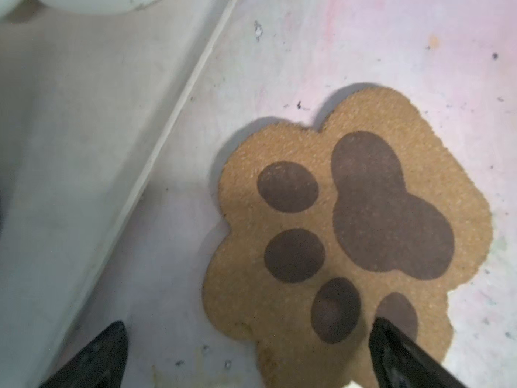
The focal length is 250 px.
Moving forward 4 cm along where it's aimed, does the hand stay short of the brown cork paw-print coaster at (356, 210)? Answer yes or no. No
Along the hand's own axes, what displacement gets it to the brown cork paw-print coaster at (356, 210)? Right by 1.8 in; up by 1.2 in; forward by 1.1 in
